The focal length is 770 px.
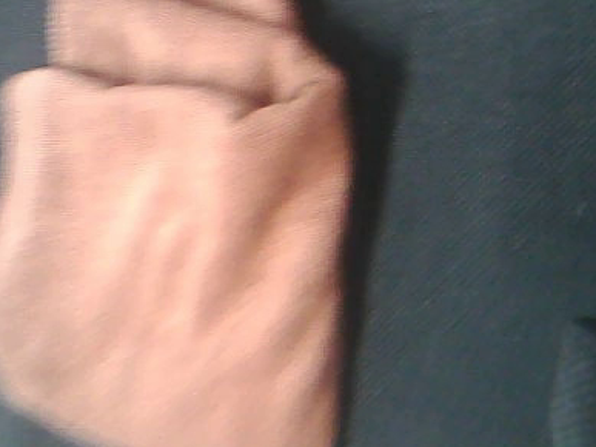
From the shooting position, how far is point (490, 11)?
0.218 meters

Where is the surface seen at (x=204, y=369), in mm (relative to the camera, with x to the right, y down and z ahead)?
(-31, 47, 252)

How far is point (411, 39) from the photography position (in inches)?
9.12

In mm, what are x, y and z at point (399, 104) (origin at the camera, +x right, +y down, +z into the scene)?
(31, -36, 235)

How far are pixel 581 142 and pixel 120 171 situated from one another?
14.8 cm

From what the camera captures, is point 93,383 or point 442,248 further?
point 93,383

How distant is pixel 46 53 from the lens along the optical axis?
12.70 inches

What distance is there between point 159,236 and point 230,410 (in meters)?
0.061

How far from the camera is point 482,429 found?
8.90 inches

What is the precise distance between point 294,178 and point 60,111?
10.5cm

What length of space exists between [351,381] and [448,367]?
0.033m

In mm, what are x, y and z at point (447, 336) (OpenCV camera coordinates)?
(43, 33, 231)

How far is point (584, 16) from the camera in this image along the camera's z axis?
20.5 cm

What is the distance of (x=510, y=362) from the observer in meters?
0.221

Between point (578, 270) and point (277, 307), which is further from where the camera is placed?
point (277, 307)

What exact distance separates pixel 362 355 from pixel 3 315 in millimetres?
146

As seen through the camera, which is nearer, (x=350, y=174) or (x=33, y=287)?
(x=350, y=174)

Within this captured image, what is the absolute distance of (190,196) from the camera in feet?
0.799

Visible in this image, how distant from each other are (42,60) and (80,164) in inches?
2.93

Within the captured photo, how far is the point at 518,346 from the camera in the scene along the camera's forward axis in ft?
0.720

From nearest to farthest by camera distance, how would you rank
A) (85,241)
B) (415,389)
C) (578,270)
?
(578,270) < (415,389) < (85,241)

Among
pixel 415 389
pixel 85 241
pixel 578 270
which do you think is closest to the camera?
pixel 578 270

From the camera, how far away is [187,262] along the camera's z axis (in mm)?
250
